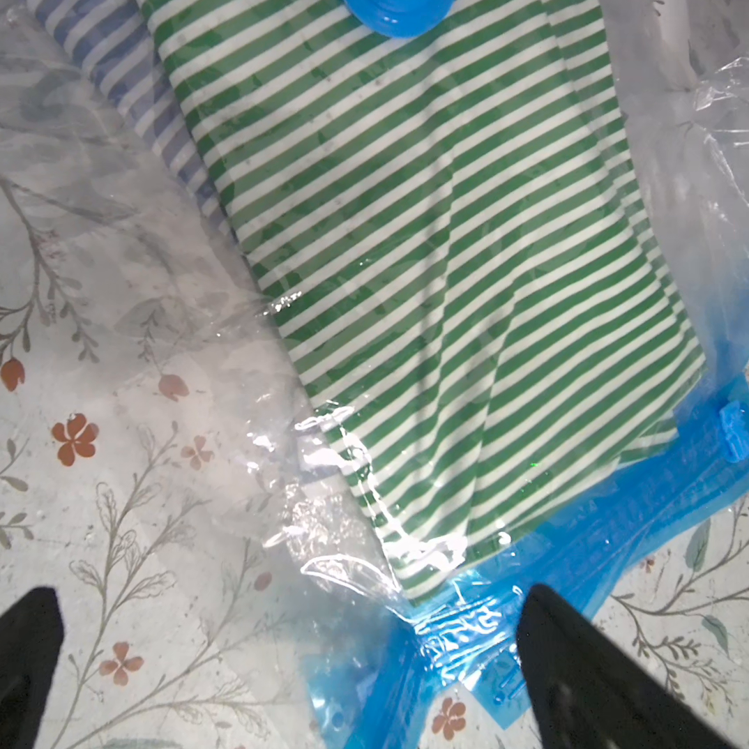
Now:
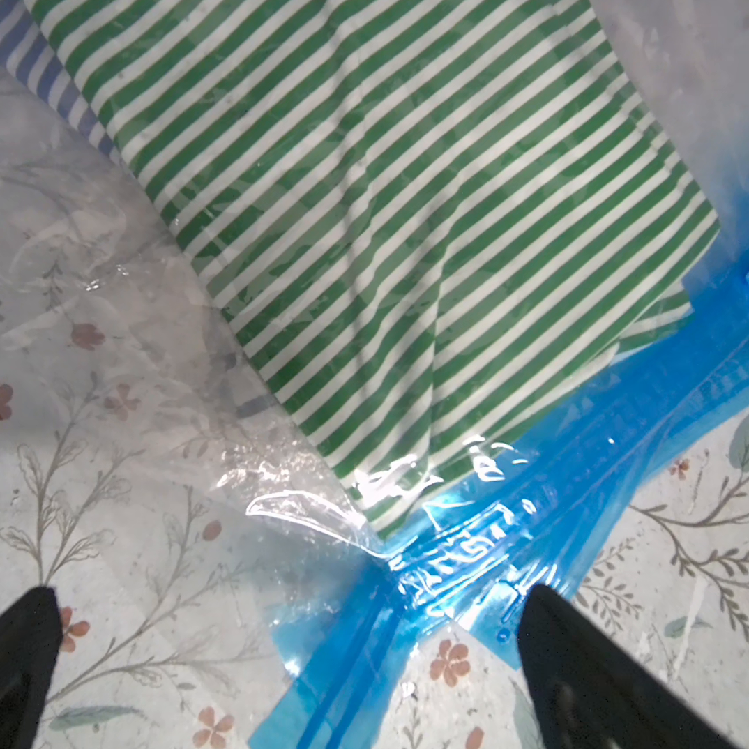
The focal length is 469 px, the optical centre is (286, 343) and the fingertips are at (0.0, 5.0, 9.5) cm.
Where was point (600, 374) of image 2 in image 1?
[604, 481]
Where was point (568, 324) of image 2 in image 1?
[586, 435]
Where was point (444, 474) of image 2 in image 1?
[473, 555]
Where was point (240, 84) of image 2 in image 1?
[351, 188]
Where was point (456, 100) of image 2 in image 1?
[521, 232]
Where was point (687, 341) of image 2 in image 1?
[671, 460]
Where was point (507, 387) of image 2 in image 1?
[533, 485]
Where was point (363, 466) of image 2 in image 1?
[410, 539]
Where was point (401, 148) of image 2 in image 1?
[474, 265]
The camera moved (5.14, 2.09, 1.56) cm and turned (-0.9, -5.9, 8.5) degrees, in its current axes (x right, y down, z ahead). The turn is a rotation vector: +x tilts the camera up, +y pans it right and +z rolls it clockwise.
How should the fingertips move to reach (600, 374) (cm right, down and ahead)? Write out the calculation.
Same point in image 1: (604, 481)
Lens distortion: small
With the camera's turn undone = (604, 481) rotated by (0.9, 5.9, -8.5) degrees = (697, 428)
Disparity in x = 697 - 600 = 97 px
Pixels from centre = 697 - 286 = 411 px
Depth = (focal length · move right - pixels from centre · move ahead) / disparity = (469 · 5.14 - 411 · 1.56) / 97 = (2410.66 - 641.16) / 97 = 1769.5 / 97 = 18.2 cm
Right of the camera = (x - centre x) · depth / focal length = (600 - 286) · 18.2 / 469 = 12.2 cm
Down from the camera = (y - centre y) · depth / focal length = (374 - 343) · 18.2 / 469 = 1.2 cm
From the fingertips = (right, down, depth) - fingertips = (12.2, 1.2, 18.2) - (0.0, 5.0, 9.5) = (12.2, -3.8, 8.7) cm
If I closed now, would that point be between the fingertips? no
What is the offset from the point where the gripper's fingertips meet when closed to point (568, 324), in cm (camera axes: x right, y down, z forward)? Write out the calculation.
Same point in image 1: (586, 435)
Lens distortion: small
With the camera's turn undone = (586, 435) rotated by (0.9, 5.9, -8.5) degrees = (669, 382)
Disparity in x = 669 - 568 = 101 px
Pixels from centre = 669 - 286 = 383 px
Depth = (focal length · move right - pixels from centre · move ahead) / disparity = (469 · 5.14 - 383 · 1.56) / 101 = (2410.66 - 597.48) / 101 = 1813.18 / 101 = 18.0 cm
Right of the camera = (x - centre x) · depth / focal length = (568 - 286) · 18.0 / 469 = 10.8 cm
Down from the camera = (y - centre y) · depth / focal length = (324 - 343) · 18.0 / 469 = -0.7 cm
From the fingertips = (right, down, depth) - fingertips = (10.8, -0.7, 18.0) - (0.0, 5.0, 9.5) = (10.8, -5.7, 8.5) cm
If I closed now, would that point be between the fingertips? no
